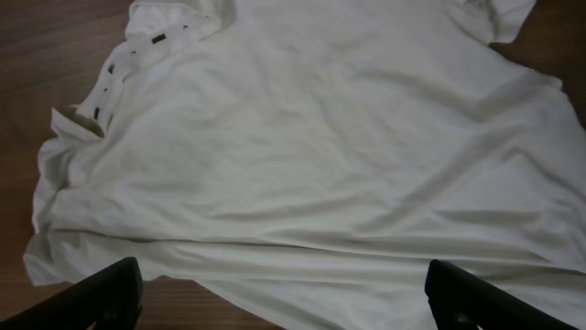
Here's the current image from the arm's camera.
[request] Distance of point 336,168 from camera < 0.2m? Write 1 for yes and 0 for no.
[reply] 0
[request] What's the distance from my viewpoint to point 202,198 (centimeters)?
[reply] 33.0
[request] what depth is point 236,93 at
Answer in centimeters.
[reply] 28.4
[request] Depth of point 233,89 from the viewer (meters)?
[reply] 0.283
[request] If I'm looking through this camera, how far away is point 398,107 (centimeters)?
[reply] 26.7
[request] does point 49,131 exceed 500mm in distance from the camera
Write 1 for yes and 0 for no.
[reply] 0
